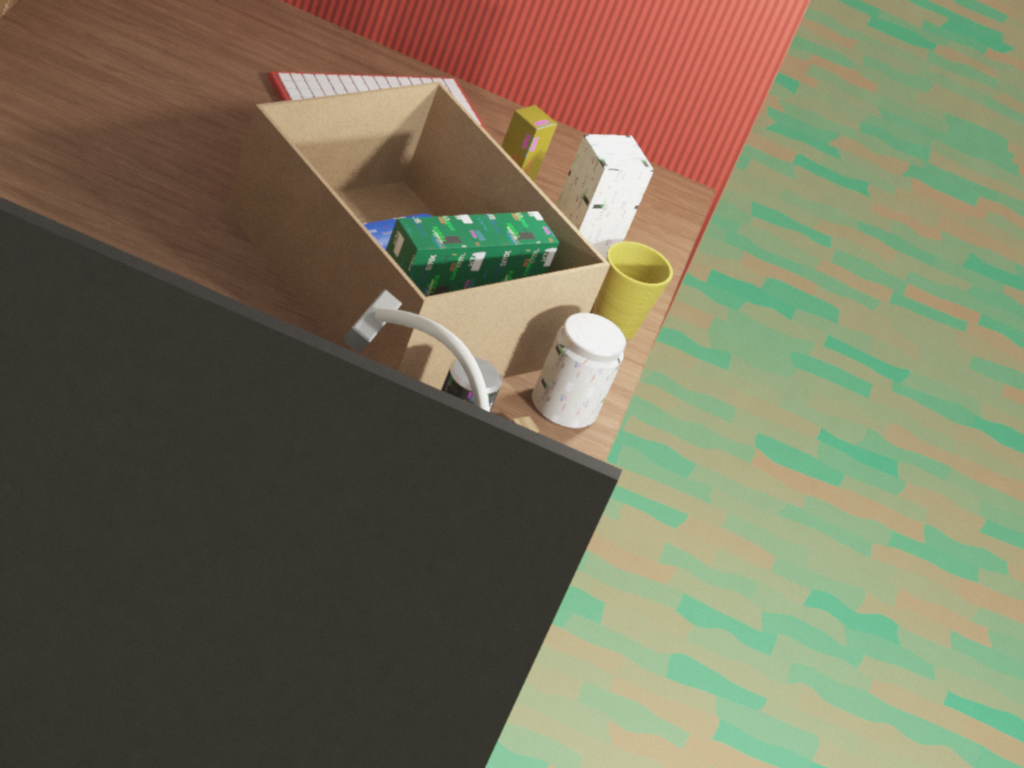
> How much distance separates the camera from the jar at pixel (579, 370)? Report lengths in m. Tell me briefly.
Around 3.19 meters.
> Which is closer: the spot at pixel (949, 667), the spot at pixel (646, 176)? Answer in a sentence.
The spot at pixel (646, 176) is closest.
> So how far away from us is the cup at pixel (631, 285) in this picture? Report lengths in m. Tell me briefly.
Roughly 3.36 meters.
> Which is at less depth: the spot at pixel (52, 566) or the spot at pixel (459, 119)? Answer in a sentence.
The spot at pixel (52, 566) is closest.
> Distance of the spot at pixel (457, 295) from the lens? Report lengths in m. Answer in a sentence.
It's roughly 3.10 meters from the lens.
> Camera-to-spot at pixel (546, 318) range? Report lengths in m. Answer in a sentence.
The depth is 3.25 meters.
